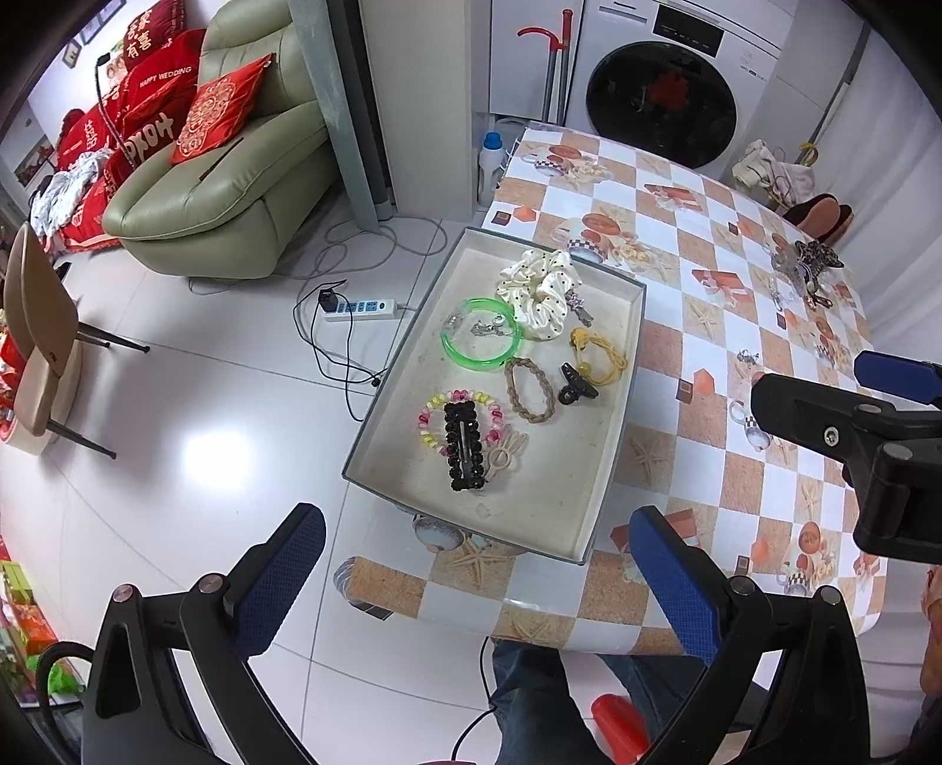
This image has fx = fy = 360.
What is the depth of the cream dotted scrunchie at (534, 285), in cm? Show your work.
Actual span ≈ 7.3 cm
Opposite edges: (521, 259), (564, 320)
Span in pixels = √((564 - 521)² + (320 - 259)²) = 75 px
Depth = focal length · actual span / span in pixels = 360 · 7.3 / 75 = 35.0 cm
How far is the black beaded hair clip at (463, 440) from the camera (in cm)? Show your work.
Actual span ≈ 7.7 cm
Opposite edges: (459, 402), (468, 488)
Span in pixels = √((468 - 459)² + (488 - 402)²) = 86 px
Depth = focal length · actual span / span in pixels = 360 · 7.7 / 86 = 32.2 cm
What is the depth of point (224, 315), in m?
1.027
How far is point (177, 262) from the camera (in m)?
0.843
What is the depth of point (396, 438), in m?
0.324
